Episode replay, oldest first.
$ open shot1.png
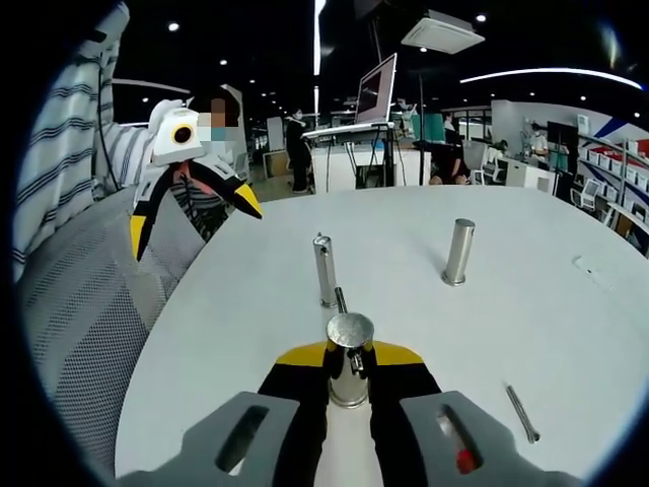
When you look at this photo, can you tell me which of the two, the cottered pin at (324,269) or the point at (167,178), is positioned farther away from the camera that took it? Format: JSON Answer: {"result": "point at (167,178)"}
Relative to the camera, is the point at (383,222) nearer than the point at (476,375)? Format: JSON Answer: {"result": false}
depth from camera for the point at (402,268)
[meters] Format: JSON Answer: {"result_m": 0.226}
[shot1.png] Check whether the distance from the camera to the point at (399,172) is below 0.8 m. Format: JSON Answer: {"result": false}
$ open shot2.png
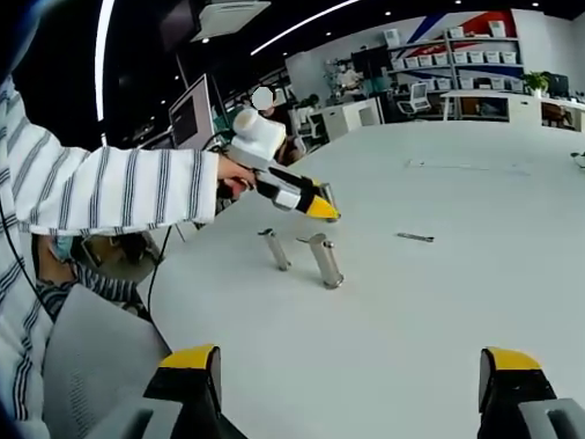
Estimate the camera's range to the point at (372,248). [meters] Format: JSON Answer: {"result_m": 0.309}
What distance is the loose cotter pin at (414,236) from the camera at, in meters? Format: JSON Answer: {"result_m": 0.294}
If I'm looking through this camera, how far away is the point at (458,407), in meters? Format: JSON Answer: {"result_m": 0.105}
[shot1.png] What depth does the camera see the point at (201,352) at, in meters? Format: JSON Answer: {"result_m": 0.136}
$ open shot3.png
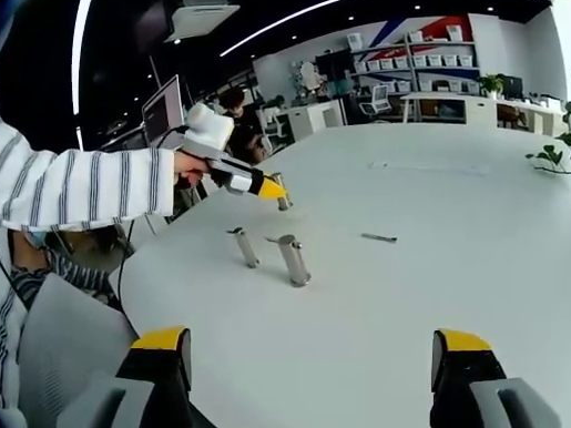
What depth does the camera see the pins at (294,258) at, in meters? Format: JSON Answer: {"result_m": 0.256}
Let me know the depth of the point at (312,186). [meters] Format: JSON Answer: {"result_m": 0.531}
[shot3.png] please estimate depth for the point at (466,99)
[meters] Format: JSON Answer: {"result_m": 1.811}
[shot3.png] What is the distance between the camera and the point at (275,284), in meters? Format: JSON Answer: {"result_m": 0.290}
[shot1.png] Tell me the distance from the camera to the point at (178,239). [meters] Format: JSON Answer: {"result_m": 0.278}
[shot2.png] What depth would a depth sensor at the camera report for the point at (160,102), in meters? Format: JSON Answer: {"result_m": 4.444}
